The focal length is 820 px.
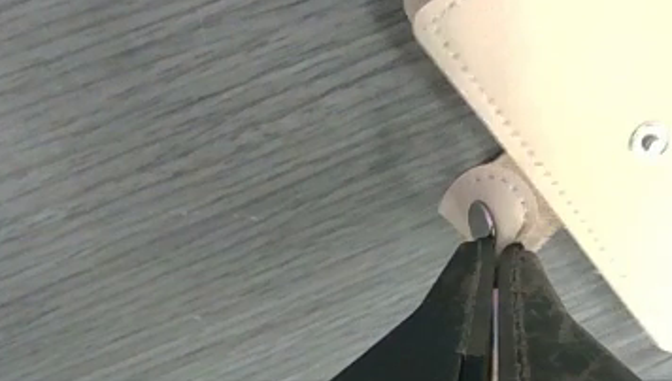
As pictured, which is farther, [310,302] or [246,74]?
[310,302]

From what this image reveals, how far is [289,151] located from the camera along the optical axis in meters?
0.175

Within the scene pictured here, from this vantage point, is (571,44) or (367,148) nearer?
(571,44)

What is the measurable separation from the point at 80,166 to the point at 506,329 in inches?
4.04

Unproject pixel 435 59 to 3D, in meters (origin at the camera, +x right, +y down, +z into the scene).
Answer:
(0.019, -0.025, 0.155)

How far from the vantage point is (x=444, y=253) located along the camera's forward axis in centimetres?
18.7

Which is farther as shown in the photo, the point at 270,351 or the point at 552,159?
the point at 270,351

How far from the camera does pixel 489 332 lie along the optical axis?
0.103 m

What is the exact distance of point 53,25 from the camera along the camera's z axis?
0.163m

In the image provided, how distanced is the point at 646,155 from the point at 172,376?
0.115 m

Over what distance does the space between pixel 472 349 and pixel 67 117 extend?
10.5 centimetres

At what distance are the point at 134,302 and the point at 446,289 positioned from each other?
87 mm

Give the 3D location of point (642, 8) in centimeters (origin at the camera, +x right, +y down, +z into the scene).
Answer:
(5.9, -3.5, 14.9)

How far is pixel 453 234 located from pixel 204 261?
0.054 metres

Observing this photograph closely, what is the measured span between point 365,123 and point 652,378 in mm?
106

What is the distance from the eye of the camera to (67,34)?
0.537ft

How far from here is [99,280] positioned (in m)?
0.183

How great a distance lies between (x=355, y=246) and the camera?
18.4cm

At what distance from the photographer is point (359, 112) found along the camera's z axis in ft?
0.568

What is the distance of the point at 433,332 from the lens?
102 mm

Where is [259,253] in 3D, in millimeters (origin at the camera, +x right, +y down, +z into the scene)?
(-15, 14, 183)
